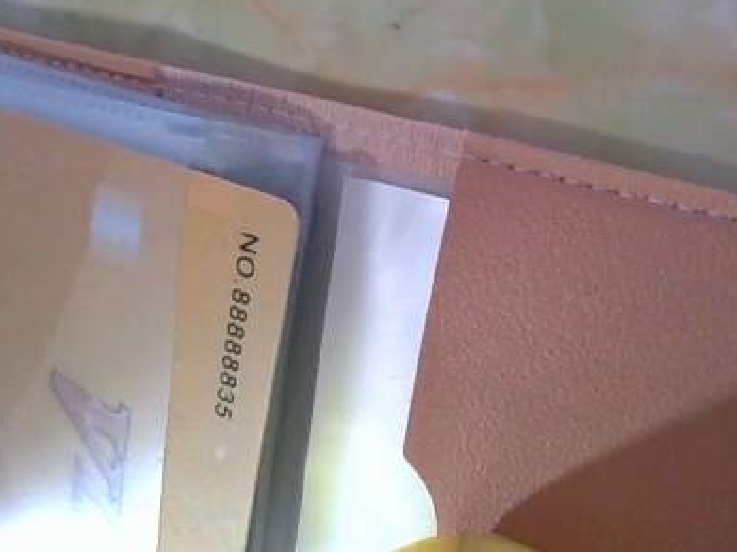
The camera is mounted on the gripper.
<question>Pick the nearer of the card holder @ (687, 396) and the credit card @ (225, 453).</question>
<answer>the card holder</answer>
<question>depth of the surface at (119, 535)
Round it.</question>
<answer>0.12 meters</answer>
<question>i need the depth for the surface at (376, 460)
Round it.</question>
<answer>0.10 meters</answer>
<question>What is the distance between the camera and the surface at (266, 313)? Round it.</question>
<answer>0.10 meters</answer>
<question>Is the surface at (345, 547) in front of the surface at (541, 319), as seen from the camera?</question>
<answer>nope</answer>
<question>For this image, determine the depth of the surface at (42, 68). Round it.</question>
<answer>0.11 meters</answer>
